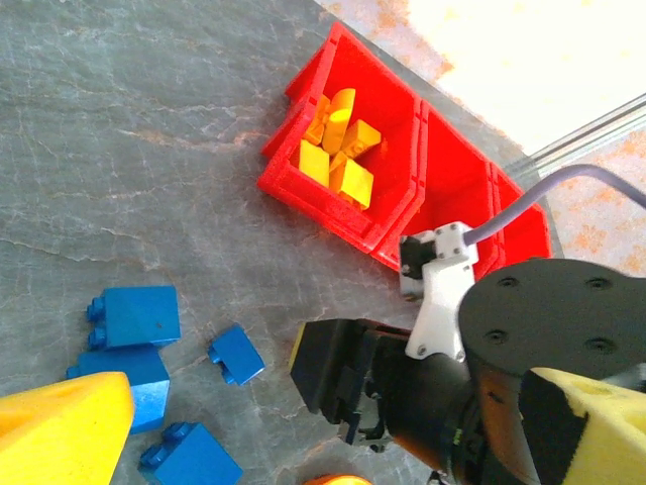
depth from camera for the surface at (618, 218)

0.72 metres.

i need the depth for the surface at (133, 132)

0.29 metres.

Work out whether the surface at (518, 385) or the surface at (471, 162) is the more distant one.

The surface at (471, 162).

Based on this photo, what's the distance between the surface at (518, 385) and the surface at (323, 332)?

0.14 metres.

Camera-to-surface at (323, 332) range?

0.24 metres.

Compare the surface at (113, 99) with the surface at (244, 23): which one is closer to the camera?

The surface at (113, 99).

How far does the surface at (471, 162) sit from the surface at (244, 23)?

0.29 metres.

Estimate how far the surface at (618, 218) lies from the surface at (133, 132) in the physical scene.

0.81 metres.

